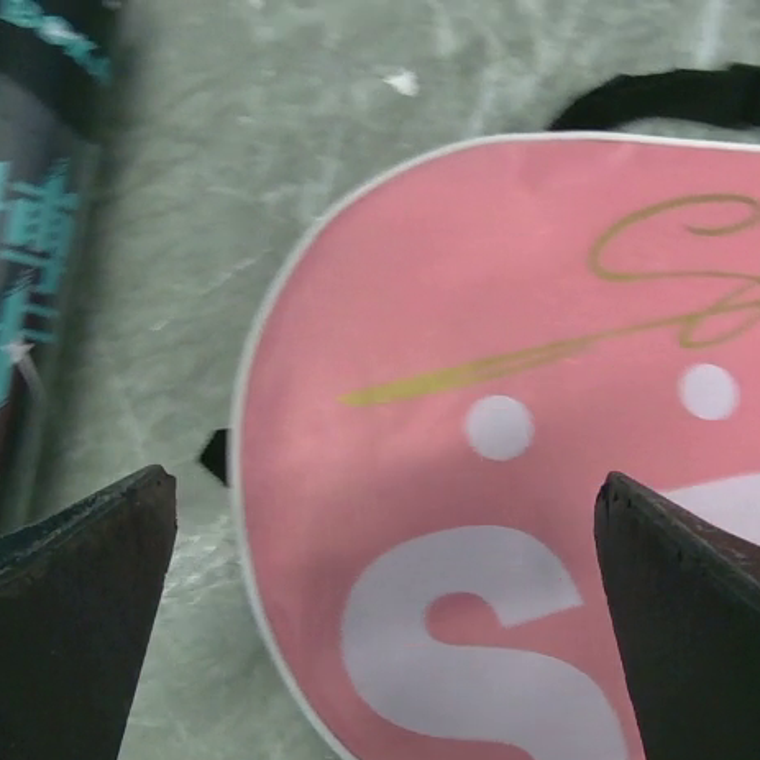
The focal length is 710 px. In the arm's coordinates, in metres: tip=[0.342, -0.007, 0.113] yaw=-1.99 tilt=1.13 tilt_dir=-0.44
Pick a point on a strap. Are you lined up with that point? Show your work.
Strap: at (737, 97)
Spot straight below the gripper: (382, 509)
Offset right in the image ≈ 0.134 m
Offset up in the image ≈ 0.163 m
Image right, in the arm's axes = (cos(yaw), sin(yaw)) = (cos(-1.99), sin(-1.99)) = (-0.407, -0.913)
Image up, in the arm's axes = (-sin(yaw), cos(yaw)) = (0.913, -0.407)
Move = offset right × image right + offset up × image up = 0.134 × (-0.407, -0.913) + 0.163 × (0.913, -0.407) = (0.094, -0.189) m
Goal = tip + move = (0.342, -0.007) + (0.094, -0.189) = (0.436, -0.196) m
Length of the move = √(0.094² + (-0.189)²) = 0.211 m
Lined up (within 0.02 m)? 0.211 ≥ 0.02, so no
